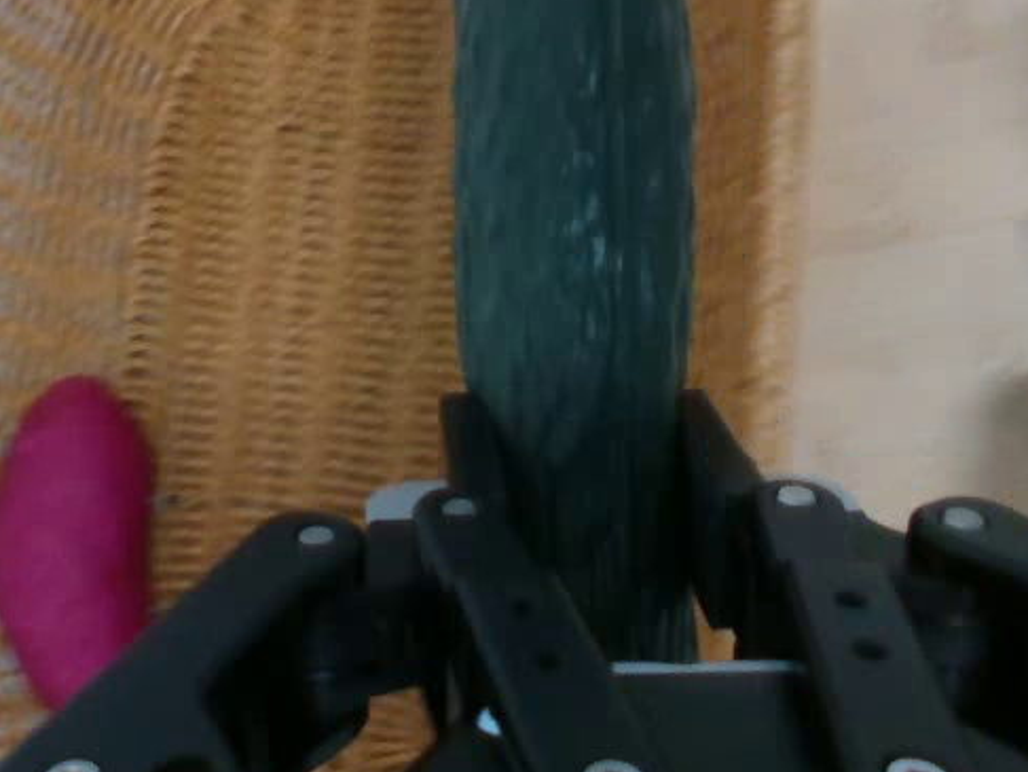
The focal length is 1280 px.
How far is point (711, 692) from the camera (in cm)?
11.4
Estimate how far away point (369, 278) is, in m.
0.395
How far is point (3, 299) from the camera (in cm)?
41.4
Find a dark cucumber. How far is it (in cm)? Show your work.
Position in the image: (574, 87)
Endpoints: (458, 239), (693, 233)
Size in pixels = √((693 − 458)² + (239 − 233)²) = 235 px
Actual size ≈ 3.2 cm
Depth = focal length × actual size ÷ size in pixels = 1280 × 3.2 ÷ 235 = 17.4 cm
